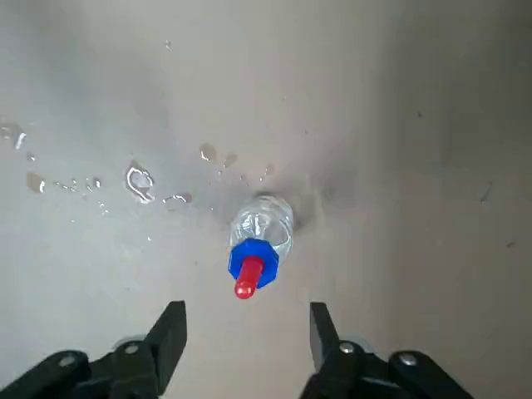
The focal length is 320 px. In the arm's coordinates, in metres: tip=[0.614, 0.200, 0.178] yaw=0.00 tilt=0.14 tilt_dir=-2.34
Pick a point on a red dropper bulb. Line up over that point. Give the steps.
Red dropper bulb: pixel (248, 278)
Spot straight below the gripper: (264, 258)
Offset right in the image ≈ -0.008 m
Offset up in the image ≈ -0.005 m
Image right, in the arm's axes = (cos(yaw), sin(yaw)) = (cos(0.00), sin(0.00)) = (1.000, 0.000)
Image up, in the arm's axes = (-sin(yaw), cos(yaw)) = (0.000, 1.000)
Move = offset right × image right + offset up × image up = -0.008 × (1.000, 0.000) + (-0.005) × (0.000, 1.000) = (-0.008, -0.005) m
Target = tip + move = (0.614, 0.200) + (-0.008, -0.005) = (0.606, 0.195) m
Distance to move = √((-0.008)² + (-0.005)²) = 0.009 m
Lined up before moving (within 0.02 m)? 0.009 < 0.02, so yes
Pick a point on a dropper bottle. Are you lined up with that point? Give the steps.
Dropper bottle: pixel (262, 226)
Spot straight below the gripper: (264, 258)
Offset right in the image ≈ -0.006 m
Offset up in the image ≈ 0.011 m
Image right, in the arm's axes = (cos(yaw), sin(yaw)) = (cos(0.00), sin(0.00)) = (1.000, 0.000)
Image up, in the arm's axes = (-sin(yaw), cos(yaw)) = (0.000, 1.000)
Move = offset right × image right + offset up × image up = -0.006 × (1.000, 0.000) + 0.011 × (0.000, 1.000) = (-0.006, 0.011) m
Target = tip + move = (0.614, 0.200) + (-0.006, 0.011) = (0.608, 0.211) m
Distance to move = √((-0.006)² + 0.011²) = 0.013 m
Lined up (within 0.02 m)? 0.013 < 0.02, so yes
